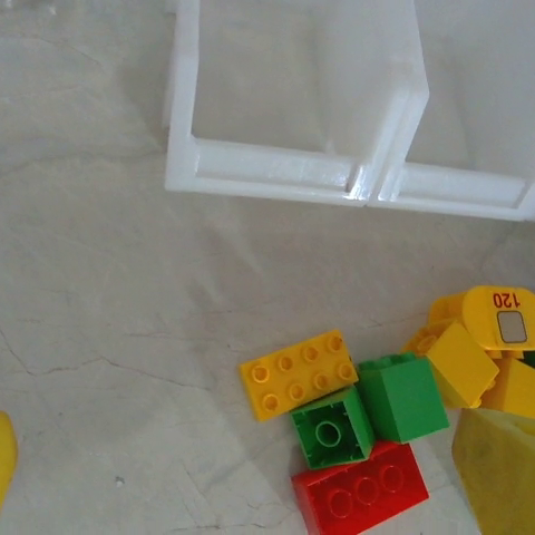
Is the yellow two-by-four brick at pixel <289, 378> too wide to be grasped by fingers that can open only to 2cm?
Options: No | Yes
Yes
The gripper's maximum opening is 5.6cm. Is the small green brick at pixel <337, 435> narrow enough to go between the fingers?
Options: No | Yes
Yes
